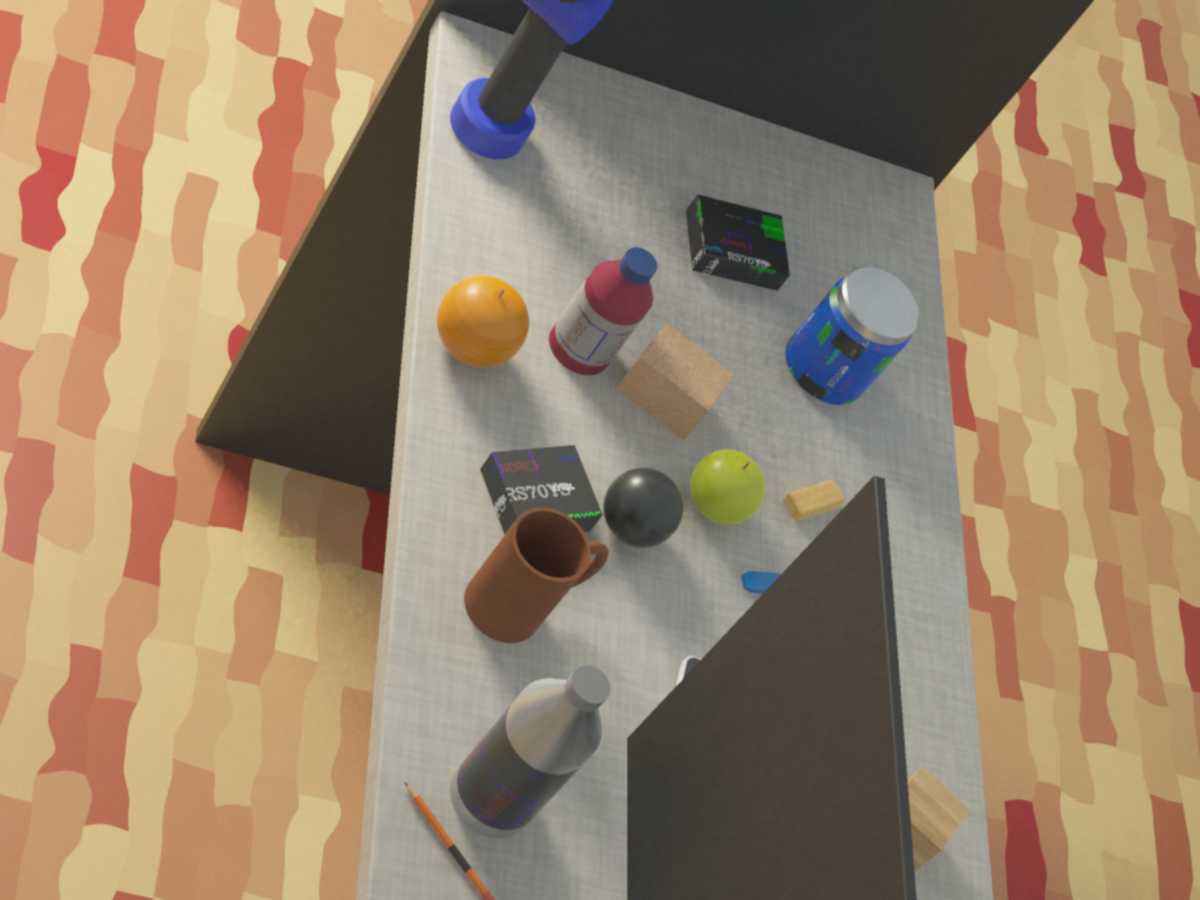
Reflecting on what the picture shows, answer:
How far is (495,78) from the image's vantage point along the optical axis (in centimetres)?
218.1

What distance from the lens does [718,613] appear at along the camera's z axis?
2.049m

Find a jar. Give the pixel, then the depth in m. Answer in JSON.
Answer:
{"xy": [852, 335], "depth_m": 2.165}

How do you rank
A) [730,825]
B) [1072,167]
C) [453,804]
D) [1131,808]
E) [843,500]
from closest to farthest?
[730,825]
[453,804]
[843,500]
[1131,808]
[1072,167]

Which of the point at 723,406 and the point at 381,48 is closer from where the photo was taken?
the point at 723,406

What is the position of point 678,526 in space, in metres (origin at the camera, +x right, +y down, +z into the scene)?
(0.065, 0.063, 2.028)

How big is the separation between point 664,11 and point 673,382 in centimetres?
40.7

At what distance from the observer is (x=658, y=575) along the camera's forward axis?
6.706 ft

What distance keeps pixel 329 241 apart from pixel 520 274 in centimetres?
46.7

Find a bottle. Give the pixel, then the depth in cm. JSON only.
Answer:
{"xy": [604, 313], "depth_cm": 206.8}

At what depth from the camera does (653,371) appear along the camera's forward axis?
210.5cm

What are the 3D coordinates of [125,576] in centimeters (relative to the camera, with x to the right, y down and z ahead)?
(-52.8, 14.1, 272.8)

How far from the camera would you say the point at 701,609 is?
204.4 centimetres

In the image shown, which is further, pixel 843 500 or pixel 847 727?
pixel 843 500

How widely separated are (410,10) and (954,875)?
1.801 m

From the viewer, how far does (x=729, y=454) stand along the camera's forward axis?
6.813 feet

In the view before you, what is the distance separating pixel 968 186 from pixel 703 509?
5.835ft

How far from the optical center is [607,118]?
91.51 inches

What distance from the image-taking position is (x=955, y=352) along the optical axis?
11.522 feet
